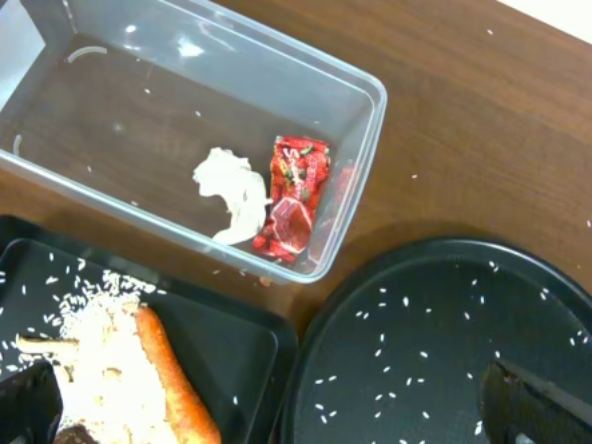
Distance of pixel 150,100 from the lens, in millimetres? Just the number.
424
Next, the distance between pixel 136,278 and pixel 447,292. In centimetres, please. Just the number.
29.3
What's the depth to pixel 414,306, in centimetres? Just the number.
41.8
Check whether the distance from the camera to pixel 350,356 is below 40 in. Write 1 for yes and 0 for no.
1
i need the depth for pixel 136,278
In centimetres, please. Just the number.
37.5
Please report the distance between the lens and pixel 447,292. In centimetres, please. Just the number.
43.0
